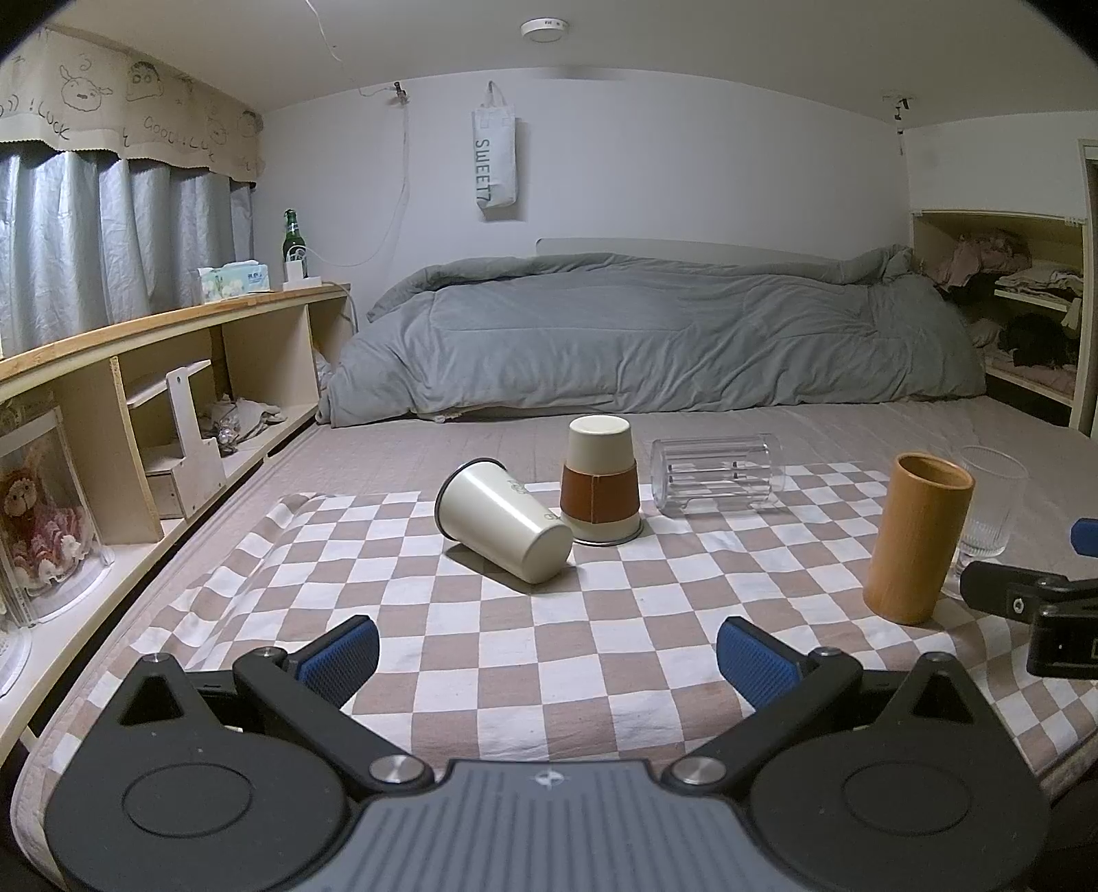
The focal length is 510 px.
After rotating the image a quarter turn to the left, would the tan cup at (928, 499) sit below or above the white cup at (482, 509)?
above

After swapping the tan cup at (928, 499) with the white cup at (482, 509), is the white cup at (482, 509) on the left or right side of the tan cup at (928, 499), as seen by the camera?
right

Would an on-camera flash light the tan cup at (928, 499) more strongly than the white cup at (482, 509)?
yes

